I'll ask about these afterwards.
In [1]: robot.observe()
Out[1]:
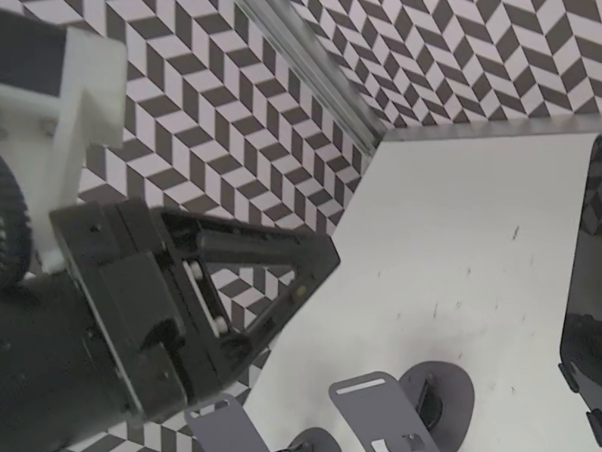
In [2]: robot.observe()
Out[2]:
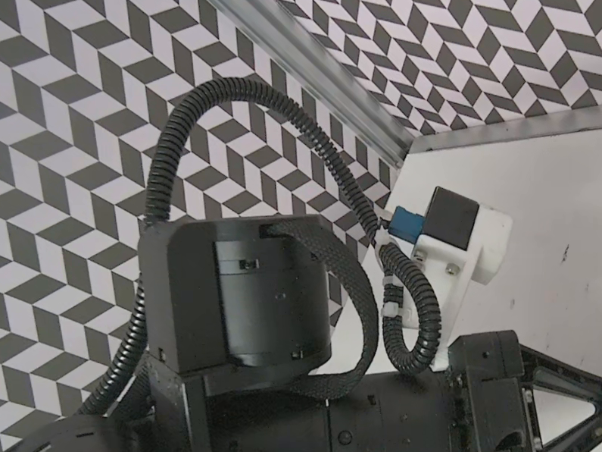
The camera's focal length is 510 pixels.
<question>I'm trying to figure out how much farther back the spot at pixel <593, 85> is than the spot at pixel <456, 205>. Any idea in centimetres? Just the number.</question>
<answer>14.0</answer>
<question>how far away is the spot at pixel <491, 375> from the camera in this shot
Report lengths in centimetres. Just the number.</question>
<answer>19.0</answer>
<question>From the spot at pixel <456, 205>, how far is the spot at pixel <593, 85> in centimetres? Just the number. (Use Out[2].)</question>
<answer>23.1</answer>
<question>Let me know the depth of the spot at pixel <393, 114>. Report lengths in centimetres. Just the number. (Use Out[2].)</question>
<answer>60.4</answer>
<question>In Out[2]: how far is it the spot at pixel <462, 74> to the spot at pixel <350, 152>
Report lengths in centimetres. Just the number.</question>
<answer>18.2</answer>
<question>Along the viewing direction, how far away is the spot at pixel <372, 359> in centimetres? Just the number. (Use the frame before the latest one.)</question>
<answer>45.4</answer>
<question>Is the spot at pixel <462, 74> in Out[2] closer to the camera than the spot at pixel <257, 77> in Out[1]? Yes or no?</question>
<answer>Yes.</answer>
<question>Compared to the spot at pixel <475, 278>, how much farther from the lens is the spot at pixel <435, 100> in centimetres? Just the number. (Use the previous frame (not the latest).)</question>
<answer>15.5</answer>
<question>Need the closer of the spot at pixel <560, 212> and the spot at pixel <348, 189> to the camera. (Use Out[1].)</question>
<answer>spot at pixel <560, 212></answer>
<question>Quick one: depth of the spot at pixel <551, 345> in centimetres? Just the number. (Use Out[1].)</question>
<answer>33.6</answer>
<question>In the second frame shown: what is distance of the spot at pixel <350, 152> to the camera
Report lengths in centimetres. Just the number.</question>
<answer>62.5</answer>
